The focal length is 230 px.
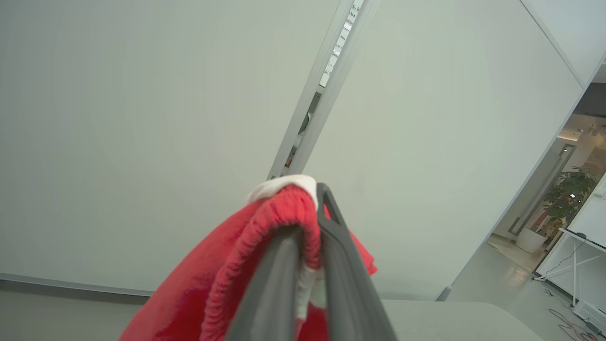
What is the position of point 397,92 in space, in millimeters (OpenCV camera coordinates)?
(260, -212, 628)

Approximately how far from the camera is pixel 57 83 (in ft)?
1.35

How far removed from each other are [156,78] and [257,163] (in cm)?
28.0

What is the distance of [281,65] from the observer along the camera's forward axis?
1.718 feet

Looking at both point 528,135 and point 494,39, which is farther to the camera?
point 528,135

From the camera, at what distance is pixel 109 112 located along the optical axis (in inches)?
17.95

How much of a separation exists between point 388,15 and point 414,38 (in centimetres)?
9.5

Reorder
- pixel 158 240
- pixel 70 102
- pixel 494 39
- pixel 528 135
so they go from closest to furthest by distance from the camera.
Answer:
pixel 70 102 → pixel 158 240 → pixel 494 39 → pixel 528 135

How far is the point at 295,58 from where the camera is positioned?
527 mm

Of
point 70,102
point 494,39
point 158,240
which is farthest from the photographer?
point 494,39

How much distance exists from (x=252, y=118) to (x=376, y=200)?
0.46m

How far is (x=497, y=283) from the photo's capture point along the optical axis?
2120 mm

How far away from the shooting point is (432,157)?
744mm

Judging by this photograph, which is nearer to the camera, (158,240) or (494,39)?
(158,240)

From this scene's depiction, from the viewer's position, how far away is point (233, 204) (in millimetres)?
609

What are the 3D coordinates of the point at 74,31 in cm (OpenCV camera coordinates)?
(-41.3, -24.9, 39.1)

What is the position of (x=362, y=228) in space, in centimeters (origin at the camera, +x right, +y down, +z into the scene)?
(20.0, 19.4, 76.9)

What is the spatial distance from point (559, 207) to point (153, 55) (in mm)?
4766

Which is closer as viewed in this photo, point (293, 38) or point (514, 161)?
point (293, 38)

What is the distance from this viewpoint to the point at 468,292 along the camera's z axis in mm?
1746

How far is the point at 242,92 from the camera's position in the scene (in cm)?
52.1

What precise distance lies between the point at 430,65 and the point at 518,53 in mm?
353

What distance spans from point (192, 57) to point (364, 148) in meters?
0.48
